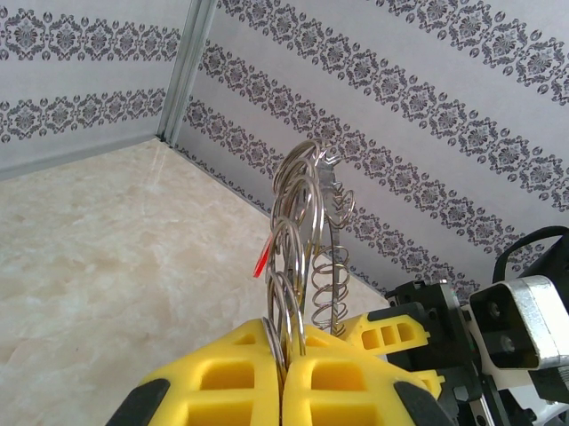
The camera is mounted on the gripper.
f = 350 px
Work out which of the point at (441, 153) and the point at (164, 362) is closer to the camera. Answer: It's the point at (164, 362).
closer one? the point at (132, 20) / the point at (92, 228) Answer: The point at (92, 228) is closer.
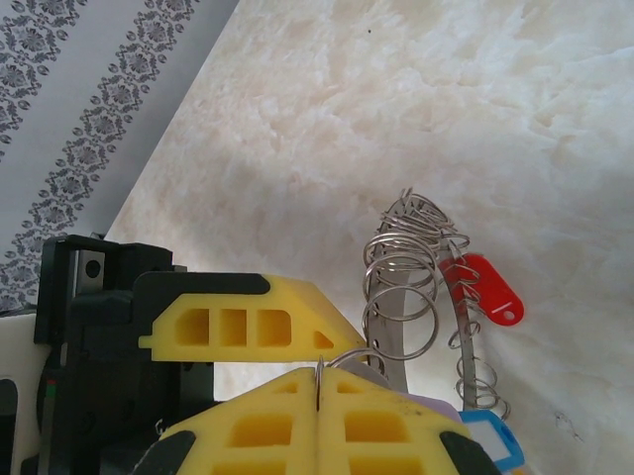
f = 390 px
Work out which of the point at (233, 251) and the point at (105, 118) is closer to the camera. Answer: It's the point at (233, 251).
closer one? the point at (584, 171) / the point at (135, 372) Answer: The point at (135, 372) is closer.
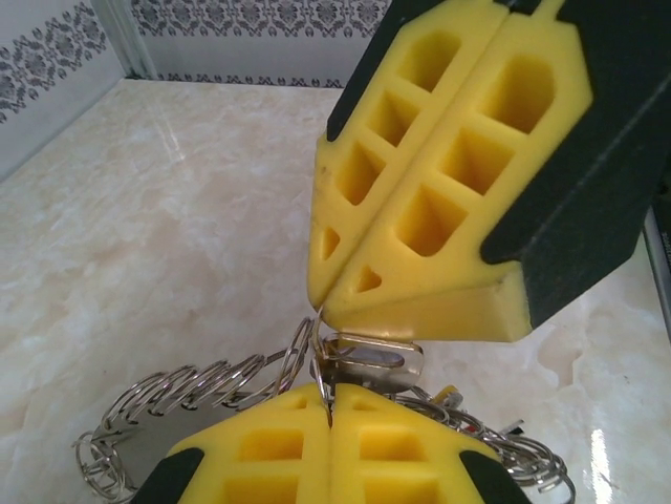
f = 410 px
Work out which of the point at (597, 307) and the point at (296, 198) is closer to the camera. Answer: It's the point at (597, 307).
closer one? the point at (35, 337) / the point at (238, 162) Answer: The point at (35, 337) is closer.
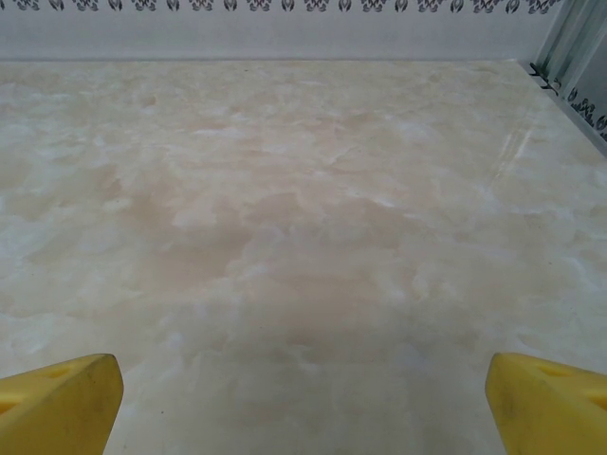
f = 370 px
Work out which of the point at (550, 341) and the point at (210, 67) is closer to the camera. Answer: It's the point at (550, 341).
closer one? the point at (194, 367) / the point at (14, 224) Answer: The point at (194, 367) is closer.
